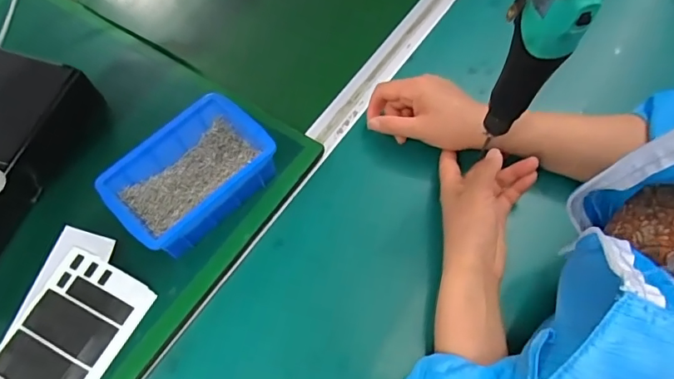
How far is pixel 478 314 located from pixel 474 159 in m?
0.171

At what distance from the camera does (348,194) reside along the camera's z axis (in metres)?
0.504

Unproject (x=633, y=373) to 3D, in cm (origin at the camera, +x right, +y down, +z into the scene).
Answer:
(10.4, 6.5, 17.3)

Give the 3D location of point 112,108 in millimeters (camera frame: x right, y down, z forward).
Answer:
(-261, -94, 573)

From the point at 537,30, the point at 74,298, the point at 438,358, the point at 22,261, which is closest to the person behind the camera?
the point at 537,30

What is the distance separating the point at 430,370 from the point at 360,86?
0.320 meters

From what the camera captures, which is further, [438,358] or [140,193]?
[140,193]

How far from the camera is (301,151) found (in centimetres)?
51.5

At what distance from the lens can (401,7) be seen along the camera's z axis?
165.7cm

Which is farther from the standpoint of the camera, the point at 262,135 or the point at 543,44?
the point at 262,135

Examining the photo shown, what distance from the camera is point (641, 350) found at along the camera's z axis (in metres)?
0.181

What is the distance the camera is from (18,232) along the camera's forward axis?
1.602 ft

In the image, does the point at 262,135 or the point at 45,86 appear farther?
the point at 45,86

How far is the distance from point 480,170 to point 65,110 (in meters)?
0.426

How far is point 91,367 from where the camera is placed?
41.3 cm

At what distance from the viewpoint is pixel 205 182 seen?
0.483m

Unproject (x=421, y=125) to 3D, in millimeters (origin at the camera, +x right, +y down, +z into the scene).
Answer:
(83, -64, 485)

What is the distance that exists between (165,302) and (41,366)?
108mm

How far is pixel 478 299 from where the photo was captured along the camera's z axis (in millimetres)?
394

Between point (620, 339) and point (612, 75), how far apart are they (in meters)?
0.699

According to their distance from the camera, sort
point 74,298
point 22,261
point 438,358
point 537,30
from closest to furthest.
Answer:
point 537,30 < point 438,358 < point 74,298 < point 22,261

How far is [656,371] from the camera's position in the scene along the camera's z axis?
0.566 ft

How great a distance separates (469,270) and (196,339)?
0.252 m
